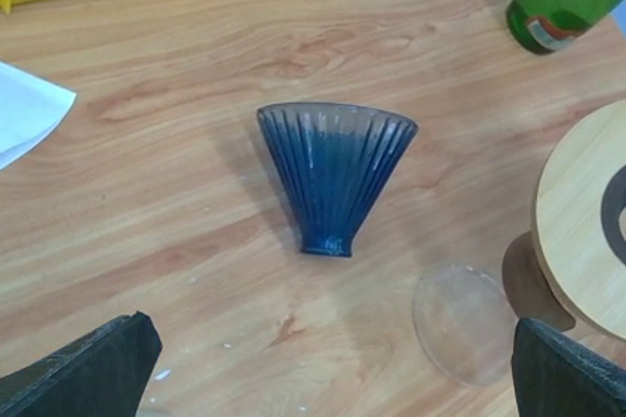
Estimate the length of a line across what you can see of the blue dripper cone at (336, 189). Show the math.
Physical span ≈ 8.5 cm
Edges: (336, 104), (336, 255)
Span in the image = 255 - 104 = 151 px
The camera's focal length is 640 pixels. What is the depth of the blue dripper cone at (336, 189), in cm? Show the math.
Distance from the camera = focal length × physical span / span in the image = 640 × 8.5 / 151 = 36.0 cm
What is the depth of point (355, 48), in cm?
47.2
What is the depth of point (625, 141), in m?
0.299
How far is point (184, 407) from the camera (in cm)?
32.5
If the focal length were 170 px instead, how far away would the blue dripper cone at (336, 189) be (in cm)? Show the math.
Distance from the camera = focal length × physical span / span in the image = 170 × 8.5 / 151 = 9.6 cm
